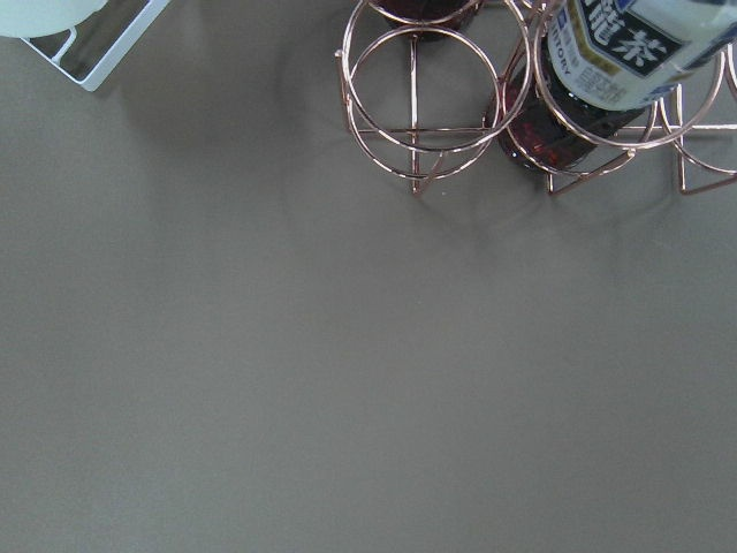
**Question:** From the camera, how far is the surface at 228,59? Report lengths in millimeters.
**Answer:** approximately 356 mm

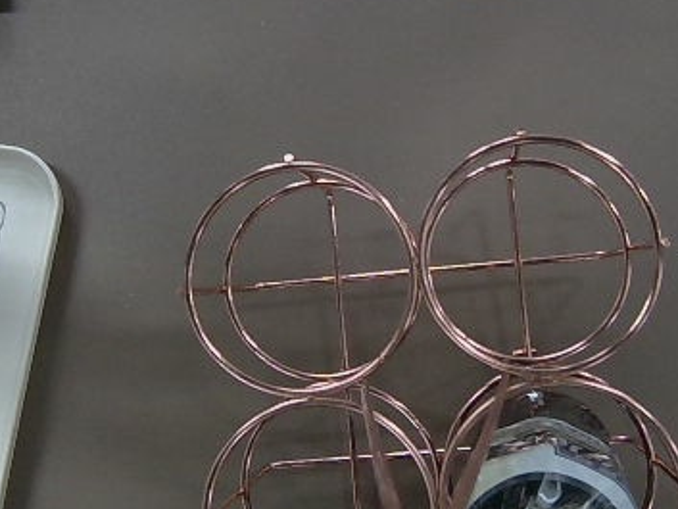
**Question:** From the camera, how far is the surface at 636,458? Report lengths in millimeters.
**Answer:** approximately 430 mm

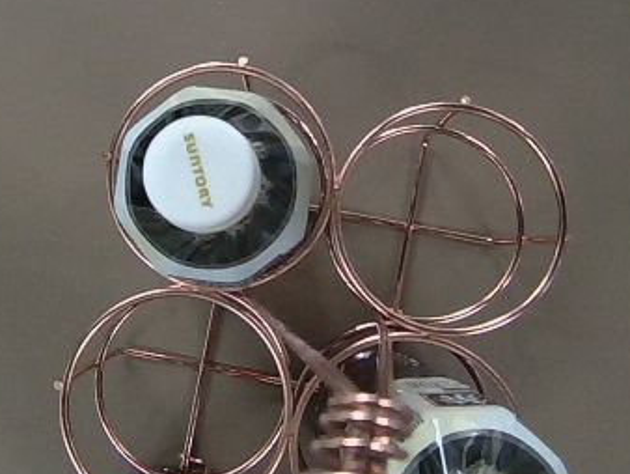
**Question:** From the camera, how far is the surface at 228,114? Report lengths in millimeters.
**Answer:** approximately 253 mm

